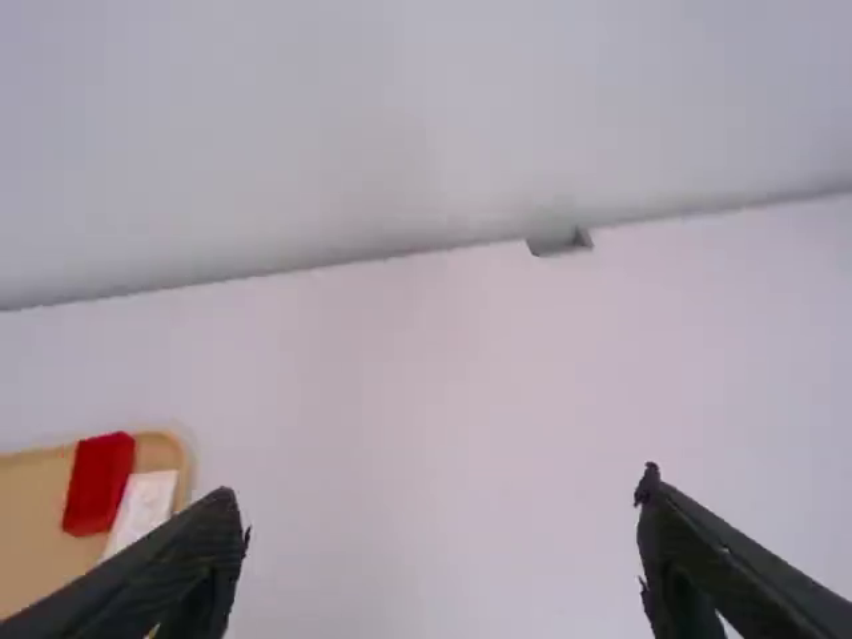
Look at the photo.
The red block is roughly 0.04 m across.
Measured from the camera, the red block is 0.35 m away.
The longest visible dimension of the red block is 0.07 m.
